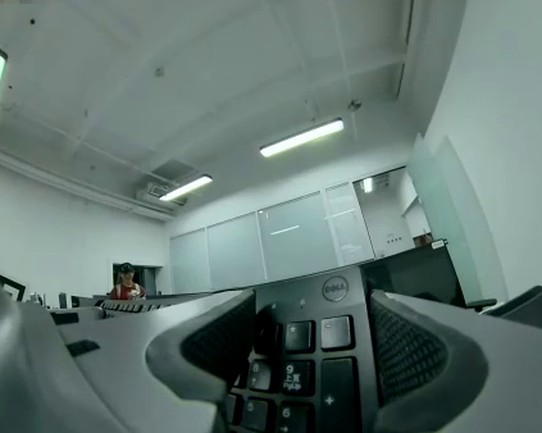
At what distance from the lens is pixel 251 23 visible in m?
1.494

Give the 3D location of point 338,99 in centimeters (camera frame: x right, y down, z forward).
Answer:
(101.9, -185.7, 257.4)

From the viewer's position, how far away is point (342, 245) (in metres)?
2.608

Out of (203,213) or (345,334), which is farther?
(203,213)

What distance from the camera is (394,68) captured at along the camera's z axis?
6.726ft

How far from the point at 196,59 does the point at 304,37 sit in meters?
1.289

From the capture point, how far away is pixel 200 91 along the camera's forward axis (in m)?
2.311

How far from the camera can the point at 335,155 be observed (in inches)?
114.45

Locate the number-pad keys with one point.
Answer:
[306, 378]

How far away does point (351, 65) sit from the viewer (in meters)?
1.938

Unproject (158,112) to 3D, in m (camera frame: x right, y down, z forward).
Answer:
(-1.703, -1.457, 2.470)

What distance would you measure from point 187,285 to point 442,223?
442.6cm

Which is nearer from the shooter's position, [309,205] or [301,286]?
[301,286]

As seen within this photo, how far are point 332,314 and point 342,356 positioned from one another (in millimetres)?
23

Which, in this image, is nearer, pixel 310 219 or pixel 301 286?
pixel 301 286

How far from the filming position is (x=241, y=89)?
2.394 metres

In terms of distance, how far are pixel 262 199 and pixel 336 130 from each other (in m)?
1.718

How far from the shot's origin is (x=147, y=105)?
2.306 meters
